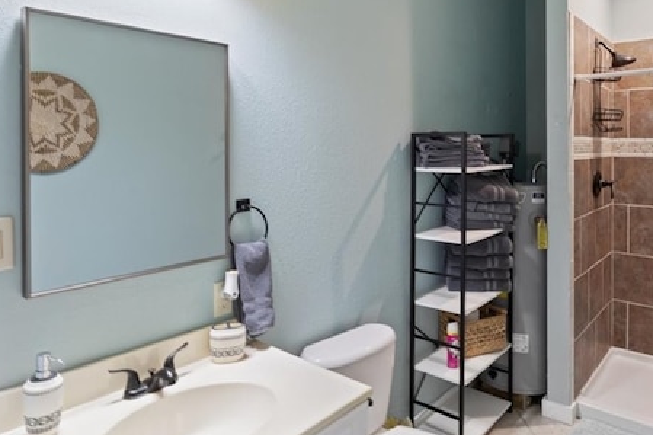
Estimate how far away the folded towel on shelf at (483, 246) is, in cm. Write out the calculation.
Edges: (446, 249), (513, 244)
True size ≈ 32.9 cm
Apparent size = √((513 − 446)² + (249 − 244)²) = 67 px
Focal length ≈ 480 px
Distance = focal length × true size ÷ apparent size = 480 × 32.9 ÷ 67 = 235.7 cm
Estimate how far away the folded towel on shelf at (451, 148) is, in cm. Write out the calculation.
Edges: (416, 152), (486, 152)
True size ≈ 32.9 cm
Apparent size = 486 − 416 = 70 px
Distance = focal length × true size ÷ apparent size = 480 × 32.9 ÷ 70 = 225.6 cm
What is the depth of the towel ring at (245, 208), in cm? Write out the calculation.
Edges: (229, 217), (268, 233)
True size ≈ 14.2 cm
Apparent size = √((268 − 229)² + (233 − 217)²) = 42 px
Distance = focal length × true size ÷ apparent size = 480 × 14.2 ÷ 42 = 162.3 cm
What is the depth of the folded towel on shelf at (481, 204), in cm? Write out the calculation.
Edges: (446, 201), (517, 207)
True size ≈ 34.1 cm
Apparent size = √((517 − 446)² + (207 − 201)²) = 71 px
Distance = focal length × true size ÷ apparent size = 480 × 34.1 ÷ 71 = 230.5 cm
